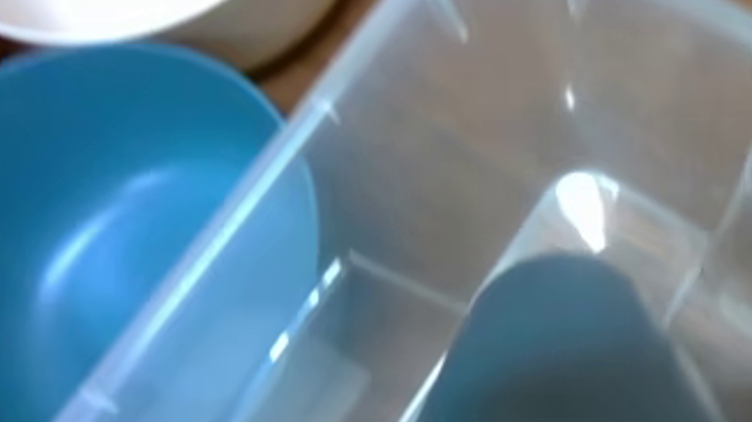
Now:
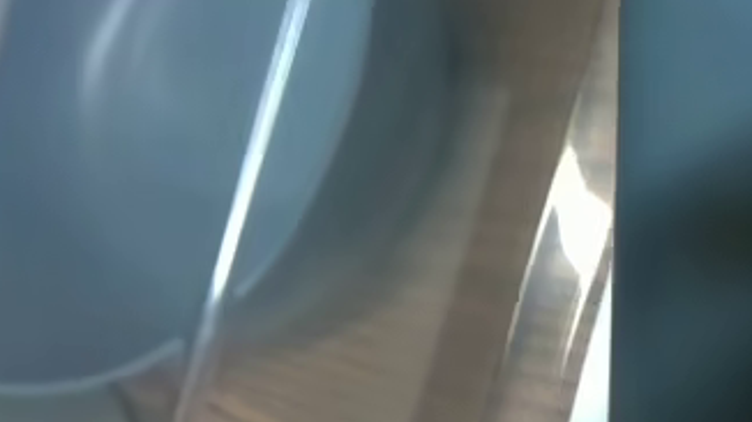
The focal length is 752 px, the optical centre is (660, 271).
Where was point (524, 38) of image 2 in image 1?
[397, 338]
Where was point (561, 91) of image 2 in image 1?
[410, 384]
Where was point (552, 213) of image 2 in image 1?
out of view
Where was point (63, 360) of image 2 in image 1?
out of view
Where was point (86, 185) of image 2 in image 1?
[25, 340]
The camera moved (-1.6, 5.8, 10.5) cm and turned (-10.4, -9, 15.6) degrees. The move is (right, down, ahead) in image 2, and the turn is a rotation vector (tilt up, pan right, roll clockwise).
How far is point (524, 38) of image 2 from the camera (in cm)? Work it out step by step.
Match in image 1: (397, 338)
Lens distortion: small
With the camera's turn undone = (397, 338) rotated by (10.4, 9, -15.6) degrees = (532, 252)
Disparity in y = 252 − 38 = 214 px
Pixels from centre = 252 − 271 = -19 px
Depth = (focal length × move down − pixels from centre × move ahead) / disparity = (752 × 5.8 − (-19) × 10.5) / 214 = (4361.6 − (-199.5)) / 214 = 4561.1 / 214 = 21.3 cm
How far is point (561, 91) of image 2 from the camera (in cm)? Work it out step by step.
Match in image 1: (410, 384)
Lens distortion: small
With the camera's turn undone = (410, 384) rotated by (10.4, 9, -15.6) degrees = (557, 291)
Disparity in y = 291 − 91 = 200 px
Pixels from centre = 291 − 271 = 20 px
Depth = (focal length × move down − pixels from centre × move ahead) / disparity = (752 × 5.8 − 20 × 10.5) / 200 = (4361.6 − 210) / 200 = 4151.6 / 200 = 20.8 cm
